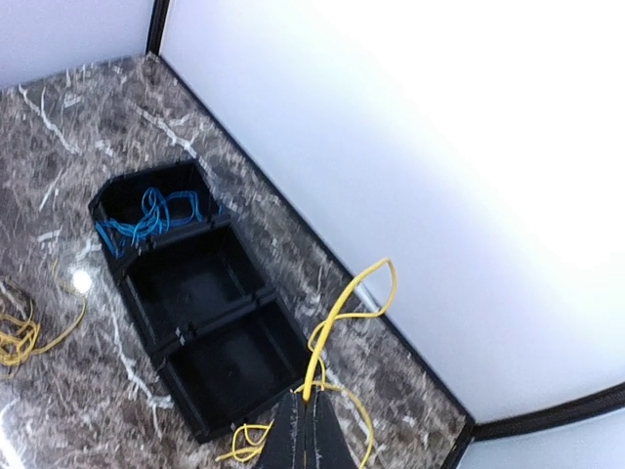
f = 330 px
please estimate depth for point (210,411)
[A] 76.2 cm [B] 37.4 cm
[B]
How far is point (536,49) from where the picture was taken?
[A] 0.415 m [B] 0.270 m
[B]
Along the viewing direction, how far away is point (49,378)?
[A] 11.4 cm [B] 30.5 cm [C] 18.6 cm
[B]
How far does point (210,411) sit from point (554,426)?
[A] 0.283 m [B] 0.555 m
[B]
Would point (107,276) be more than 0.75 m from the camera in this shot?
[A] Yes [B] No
[B]
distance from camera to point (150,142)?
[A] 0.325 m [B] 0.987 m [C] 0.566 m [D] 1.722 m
[C]
